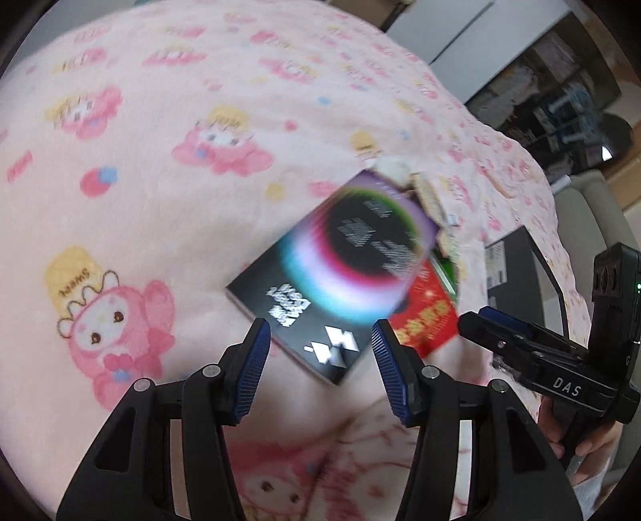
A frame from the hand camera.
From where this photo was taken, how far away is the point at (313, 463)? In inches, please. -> about 5.1 in
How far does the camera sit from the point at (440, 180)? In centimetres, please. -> about 39.1 cm
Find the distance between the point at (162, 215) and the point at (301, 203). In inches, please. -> about 4.6 in
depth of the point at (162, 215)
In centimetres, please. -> about 14.2 cm
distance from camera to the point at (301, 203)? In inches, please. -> about 8.4 in
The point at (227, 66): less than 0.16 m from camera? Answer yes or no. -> no
